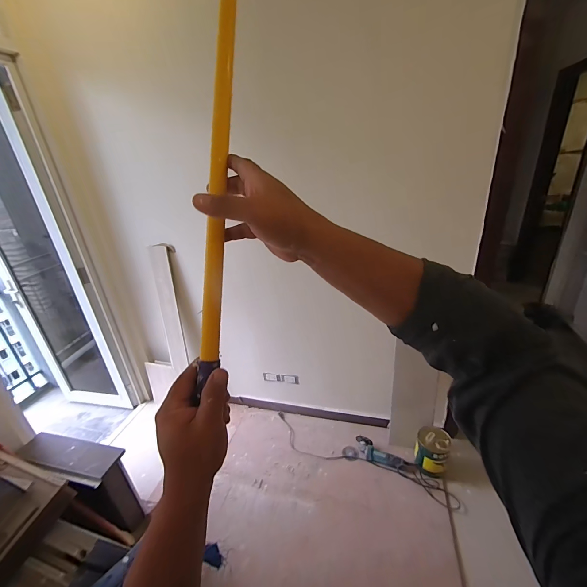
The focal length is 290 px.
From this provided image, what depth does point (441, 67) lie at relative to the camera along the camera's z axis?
1.105 meters

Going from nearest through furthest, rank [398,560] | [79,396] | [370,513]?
[398,560] < [370,513] < [79,396]

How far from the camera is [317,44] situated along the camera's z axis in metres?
1.196

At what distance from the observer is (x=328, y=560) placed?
4.162 feet

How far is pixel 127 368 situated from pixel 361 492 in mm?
1652

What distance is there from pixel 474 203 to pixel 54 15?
1.912 m

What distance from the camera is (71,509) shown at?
1094 mm

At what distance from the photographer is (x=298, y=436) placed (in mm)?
1748

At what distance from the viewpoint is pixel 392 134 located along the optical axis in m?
1.298

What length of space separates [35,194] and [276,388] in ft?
5.572

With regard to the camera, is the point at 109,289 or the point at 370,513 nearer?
the point at 370,513

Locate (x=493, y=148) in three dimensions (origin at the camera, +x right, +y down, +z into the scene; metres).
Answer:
(0.750, -0.542, 1.104)

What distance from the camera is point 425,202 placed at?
1.350 metres

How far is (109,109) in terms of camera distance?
56.49 inches

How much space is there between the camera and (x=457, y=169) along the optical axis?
3.966 ft

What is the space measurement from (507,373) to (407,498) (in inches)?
59.04

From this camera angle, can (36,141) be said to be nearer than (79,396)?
Yes

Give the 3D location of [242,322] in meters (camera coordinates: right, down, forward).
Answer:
(-0.334, 0.191, 1.939)

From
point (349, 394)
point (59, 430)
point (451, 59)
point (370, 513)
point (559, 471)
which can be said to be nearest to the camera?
point (559, 471)

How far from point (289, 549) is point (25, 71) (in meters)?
2.422

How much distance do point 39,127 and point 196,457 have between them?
6.093 feet

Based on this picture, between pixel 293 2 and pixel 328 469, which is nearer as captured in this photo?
pixel 293 2

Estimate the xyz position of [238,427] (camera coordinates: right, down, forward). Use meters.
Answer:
(-0.344, 0.838, 1.836)
